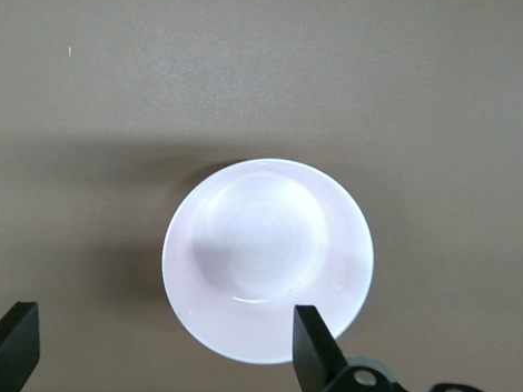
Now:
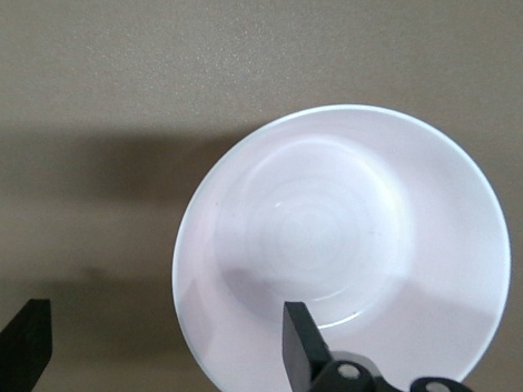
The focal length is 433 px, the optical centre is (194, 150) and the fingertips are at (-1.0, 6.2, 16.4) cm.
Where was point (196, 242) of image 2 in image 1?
[179, 242]
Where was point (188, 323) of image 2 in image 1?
[172, 293]
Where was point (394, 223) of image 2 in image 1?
[315, 229]
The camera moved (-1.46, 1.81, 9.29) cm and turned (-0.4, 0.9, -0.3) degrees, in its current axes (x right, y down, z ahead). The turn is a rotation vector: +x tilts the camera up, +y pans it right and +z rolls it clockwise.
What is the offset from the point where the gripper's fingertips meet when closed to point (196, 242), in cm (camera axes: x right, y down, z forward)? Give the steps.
Same point in image 1: (179, 242)
Lens distortion: small
With the camera's turn undone = (179, 242) rotated by (0.4, -0.9, 0.3) degrees = (172, 239)
Parallax in x = 172 - 196 = -24 px
Pixels from centre = 172 - 194 = -22 px
Depth = (focal length * move right - pixels from centre * move ahead) / parallax = (433 * (-1.46) - (-22) * 9.29) / (-24) = (-632.18 - (-204.38)) / (-24) = -427.8 / (-24) = 17.8 cm
Right of the camera = (x - centre x) * depth / focal length = (196 - 194) * 17.8 / 433 = 0.1 cm
Down from the camera = (y - centre y) * depth / focal length = (242 - 150) * 17.8 / 433 = 3.8 cm
From the fingertips = (right, down, depth) - fingertips = (0.1, 3.8, 17.8) - (-1.0, 6.2, 16.4) = (1.1, -2.4, 1.4) cm
Would closing now pinch that exact spot? no
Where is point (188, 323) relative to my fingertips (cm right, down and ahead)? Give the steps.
Same point in image 1: (172, 293)
Lens distortion: small
With the camera's turn undone = (172, 293) rotated by (0.4, -0.9, 0.3) degrees = (164, 290)
Parallax in y = 290 - 323 = -33 px
Pixels from centre = 290 - 150 = 140 px
Depth = (focal length * move down - pixels from centre * move ahead) / parallax = (433 * 1.81 - 140 * 9.29) / (-33) = (783.73 - 1300.6) / (-33) = -516.87 / (-33) = 15.7 cm
Right of the camera = (x - centre x) * depth / focal length = (188 - 194) * 15.7 / 433 = -0.2 cm
Down from the camera = (y - centre y) * depth / focal length = (323 - 150) * 15.7 / 433 = 6.3 cm
From the fingertips = (right, down, depth) - fingertips = (-0.2, 6.3, 15.7) - (-1.0, 6.2, 16.4) = (0.8, 0.1, -0.7) cm
Would closing now pinch that exact spot? yes
